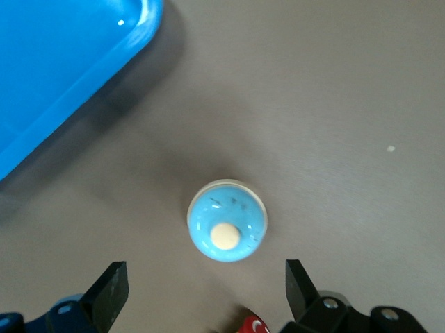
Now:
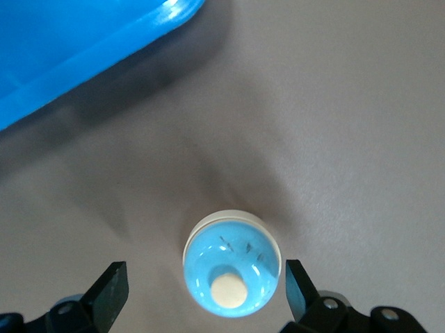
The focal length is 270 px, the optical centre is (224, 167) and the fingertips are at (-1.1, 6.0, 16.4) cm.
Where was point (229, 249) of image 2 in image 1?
[219, 205]
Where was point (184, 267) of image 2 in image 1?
[189, 228]
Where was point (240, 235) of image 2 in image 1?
[226, 194]
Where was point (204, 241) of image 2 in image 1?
[199, 205]
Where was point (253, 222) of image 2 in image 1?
[236, 184]
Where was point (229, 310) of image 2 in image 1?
[229, 252]
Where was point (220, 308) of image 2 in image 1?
[221, 251]
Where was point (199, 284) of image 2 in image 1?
[201, 237]
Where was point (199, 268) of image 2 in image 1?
[200, 226]
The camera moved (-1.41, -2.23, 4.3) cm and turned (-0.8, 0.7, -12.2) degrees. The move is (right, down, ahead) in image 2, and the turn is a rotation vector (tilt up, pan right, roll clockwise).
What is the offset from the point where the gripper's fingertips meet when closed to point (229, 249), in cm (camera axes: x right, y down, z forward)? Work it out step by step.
Same point in image 1: (219, 205)
Lens distortion: small
Without the rotation = (219, 205) rotated by (0.8, -0.7, 12.2) degrees = (208, 199)
Parallax in y = 199 - 249 = -50 px
Pixels from centre = 199 - 167 = 32 px
Depth = (focal length · move down - pixels from centre · move ahead) / parallax = (270 · (-2.23) - 32 · 4.3) / (-50) = (-602.1 - 137.6) / (-50) = -739.7 / (-50) = 14.8 cm
Right of the camera = (x - centre x) · depth / focal length = (229 - 224) · 14.8 / 270 = 0.3 cm
Down from the camera = (y - centre y) · depth / focal length = (249 - 167) · 14.8 / 270 = 4.5 cm
From the fingertips = (right, down, depth) - fingertips = (0.3, 4.5, 14.8) - (-1.1, 6.0, 16.4) = (1.4, -1.5, -1.6) cm
Between the fingers? maybe
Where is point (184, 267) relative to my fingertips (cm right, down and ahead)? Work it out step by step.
Same point in image 1: (189, 228)
Lens distortion: small
Without the rotation = (189, 228) rotated by (0.8, -0.7, 12.2) degrees = (174, 215)
Parallax in y = 215 - 267 = -52 px
Pixels from centre = 215 - 167 = 48 px
Depth = (focal length · move down - pixels from centre · move ahead) / parallax = (270 · (-2.23) - 48 · 4.3) / (-52) = (-602.1 - 206.4) / (-52) = -808.5 / (-52) = 15.5 cm
Right of the camera = (x - centre x) · depth / focal length = (184 - 224) · 15.5 / 270 = -2.3 cm
Down from the camera = (y - centre y) · depth / focal length = (267 - 167) · 15.5 / 270 = 5.7 cm
From the fingertips = (right, down, depth) - fingertips = (-2.3, 5.7, 15.5) - (-1.1, 6.0, 16.4) = (-1.2, -0.3, -0.9) cm
Between the fingers? yes
